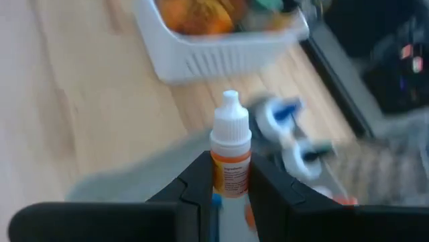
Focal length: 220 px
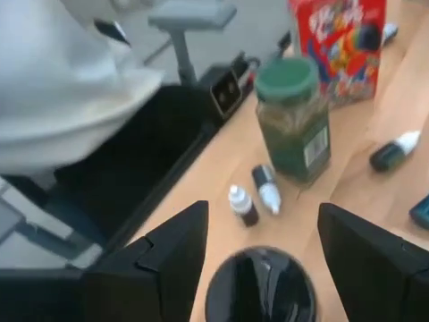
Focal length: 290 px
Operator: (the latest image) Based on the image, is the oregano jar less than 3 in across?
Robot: yes
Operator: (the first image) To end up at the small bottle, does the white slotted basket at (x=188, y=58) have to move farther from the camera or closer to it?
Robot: closer
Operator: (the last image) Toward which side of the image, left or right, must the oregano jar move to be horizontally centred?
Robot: left
